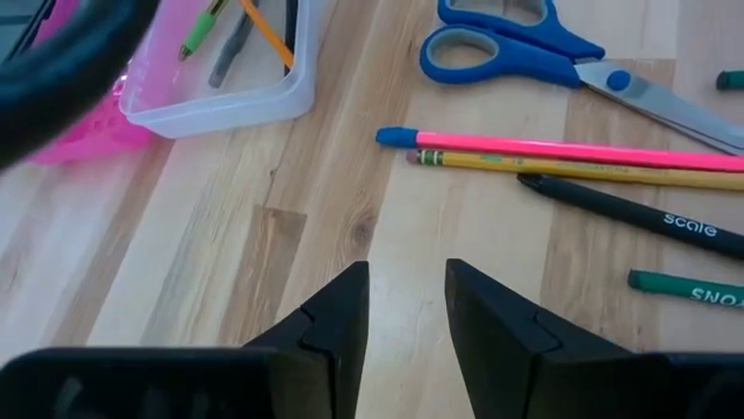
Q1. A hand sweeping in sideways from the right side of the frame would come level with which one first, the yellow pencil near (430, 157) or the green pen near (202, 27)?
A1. The yellow pencil

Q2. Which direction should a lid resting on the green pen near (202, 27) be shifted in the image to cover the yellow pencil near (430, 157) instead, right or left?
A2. Right

